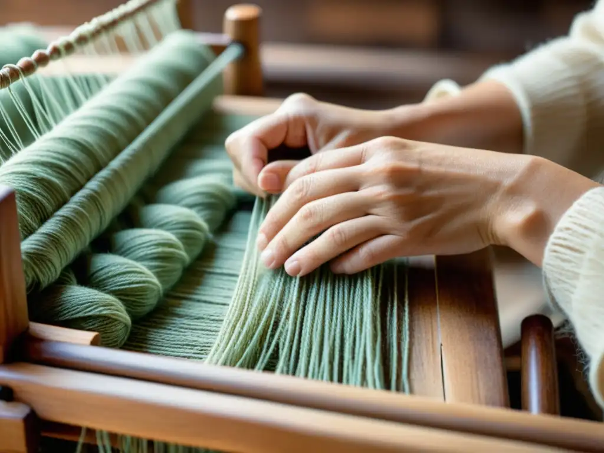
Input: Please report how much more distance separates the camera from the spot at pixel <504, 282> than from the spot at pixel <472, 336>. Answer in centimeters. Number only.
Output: 19.3
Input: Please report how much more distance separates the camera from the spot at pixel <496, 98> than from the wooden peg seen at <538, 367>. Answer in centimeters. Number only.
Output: 18.9
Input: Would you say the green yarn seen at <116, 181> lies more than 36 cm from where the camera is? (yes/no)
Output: yes
